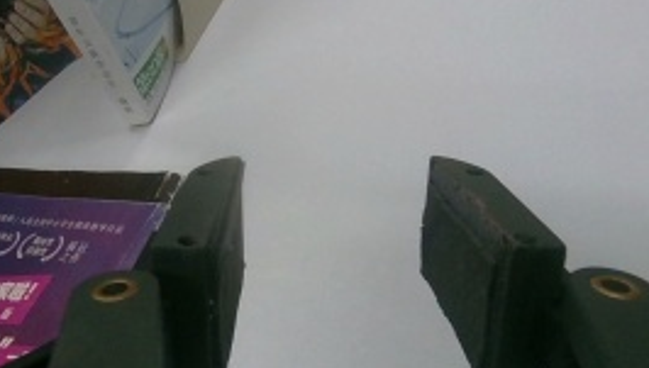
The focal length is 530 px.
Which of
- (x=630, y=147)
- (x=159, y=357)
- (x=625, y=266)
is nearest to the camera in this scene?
(x=159, y=357)

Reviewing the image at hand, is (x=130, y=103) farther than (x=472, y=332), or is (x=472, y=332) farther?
(x=130, y=103)

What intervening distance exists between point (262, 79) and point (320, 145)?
0.237 feet

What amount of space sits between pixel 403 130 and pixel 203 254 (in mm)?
174

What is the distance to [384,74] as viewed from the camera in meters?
0.265

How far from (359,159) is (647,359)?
0.178 m

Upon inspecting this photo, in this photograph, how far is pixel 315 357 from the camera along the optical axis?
17.7cm

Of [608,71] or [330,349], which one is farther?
[608,71]

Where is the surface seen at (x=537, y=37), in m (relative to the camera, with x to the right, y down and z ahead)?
(0.098, -0.068, 0.249)

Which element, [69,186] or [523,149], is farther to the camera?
[69,186]

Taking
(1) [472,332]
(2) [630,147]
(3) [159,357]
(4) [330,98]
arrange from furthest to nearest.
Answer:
(4) [330,98] → (2) [630,147] → (1) [472,332] → (3) [159,357]

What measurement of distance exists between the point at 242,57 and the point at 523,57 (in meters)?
0.159

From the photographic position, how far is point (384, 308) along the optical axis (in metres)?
0.182

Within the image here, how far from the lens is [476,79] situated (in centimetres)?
24.3

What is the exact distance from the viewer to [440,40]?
27.0 cm

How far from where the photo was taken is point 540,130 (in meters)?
0.213

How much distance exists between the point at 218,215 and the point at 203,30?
30.2cm

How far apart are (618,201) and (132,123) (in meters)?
0.239

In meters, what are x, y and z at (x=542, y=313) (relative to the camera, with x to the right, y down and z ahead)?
(0.029, 0.017, 0.074)

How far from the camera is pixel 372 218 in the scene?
0.687ft

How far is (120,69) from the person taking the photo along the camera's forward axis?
0.273 m

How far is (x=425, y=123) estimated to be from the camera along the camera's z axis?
0.770 feet

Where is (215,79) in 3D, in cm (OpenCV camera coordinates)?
(-6.5, -6.2, 31.0)
